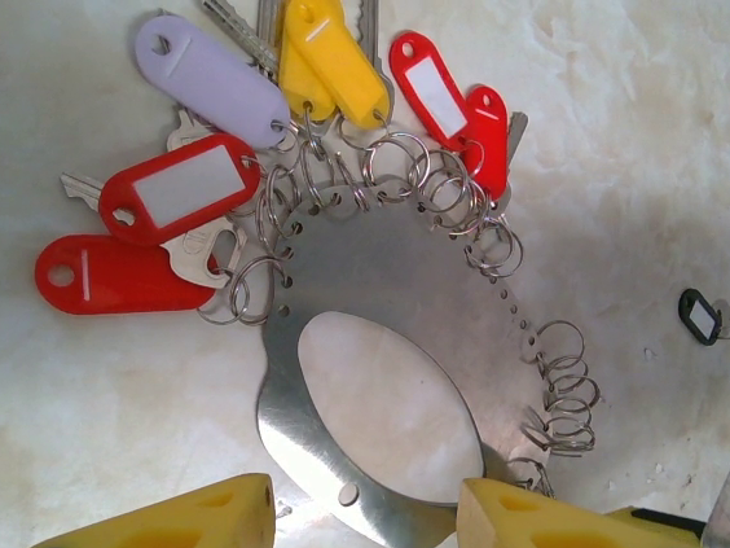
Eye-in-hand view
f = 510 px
[request] A point further along the ray from the red-tagged key at pixel (188, 187) past the yellow tag at pixel (326, 45) lies on which side of the yellow tag at pixel (326, 45), left or right?
[reply] right
[request] Assuming the lens faces south, is the yellow tag at pixel (326, 45) west or east of the red-tagged key at pixel (188, 187)?
[reply] west
[request] If a hand at the photo's centre retreats from the black-tagged key at pixel (698, 314), does it go right or left?
[reply] left
